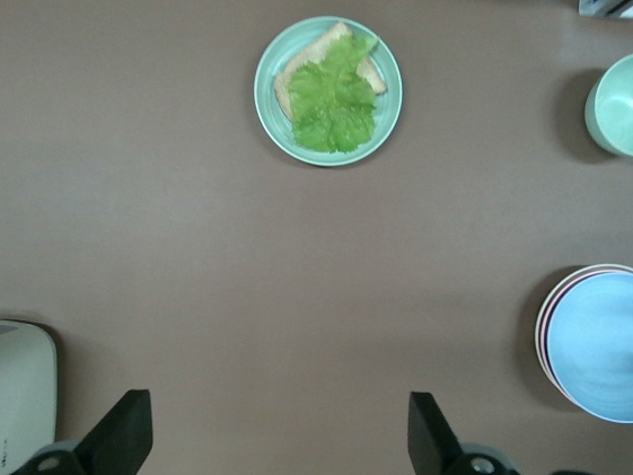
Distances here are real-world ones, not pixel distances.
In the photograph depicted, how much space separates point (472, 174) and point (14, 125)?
2.090ft

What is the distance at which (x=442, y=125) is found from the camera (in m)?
0.62

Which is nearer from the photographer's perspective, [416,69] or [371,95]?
[371,95]

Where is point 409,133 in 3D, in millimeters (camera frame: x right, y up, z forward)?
(129, 144, 617)

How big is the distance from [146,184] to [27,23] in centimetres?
27.1

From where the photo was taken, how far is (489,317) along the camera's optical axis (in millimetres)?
619

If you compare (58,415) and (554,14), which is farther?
(554,14)

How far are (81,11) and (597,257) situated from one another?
0.80 metres

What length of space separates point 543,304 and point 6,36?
0.82 metres

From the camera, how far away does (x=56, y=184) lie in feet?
1.95

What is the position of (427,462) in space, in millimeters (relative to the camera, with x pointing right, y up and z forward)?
(32, -65, 123)

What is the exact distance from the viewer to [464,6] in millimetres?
623

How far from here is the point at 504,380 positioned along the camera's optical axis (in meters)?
0.62

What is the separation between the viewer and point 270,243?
60.6cm

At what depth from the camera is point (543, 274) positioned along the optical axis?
624mm

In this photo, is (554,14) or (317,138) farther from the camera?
(554,14)

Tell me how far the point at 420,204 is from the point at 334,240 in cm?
13.0

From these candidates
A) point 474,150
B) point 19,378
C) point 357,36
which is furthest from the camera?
point 474,150

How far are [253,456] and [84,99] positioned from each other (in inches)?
21.56

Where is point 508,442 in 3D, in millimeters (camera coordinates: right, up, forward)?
(275, -294, 618)

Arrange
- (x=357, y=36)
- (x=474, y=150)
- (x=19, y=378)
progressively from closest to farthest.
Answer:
(x=19, y=378) → (x=357, y=36) → (x=474, y=150)

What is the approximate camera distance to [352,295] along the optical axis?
610 millimetres

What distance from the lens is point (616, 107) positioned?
0.61m
